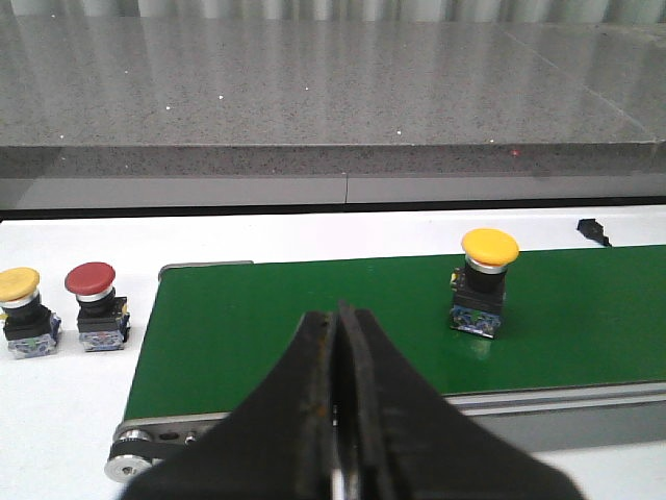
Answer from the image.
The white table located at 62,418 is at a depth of 40 cm.
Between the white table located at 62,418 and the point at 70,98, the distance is 45 cm.
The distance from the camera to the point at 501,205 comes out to 67 cm.
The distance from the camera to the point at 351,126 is 63 cm.
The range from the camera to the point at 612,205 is 68 cm.
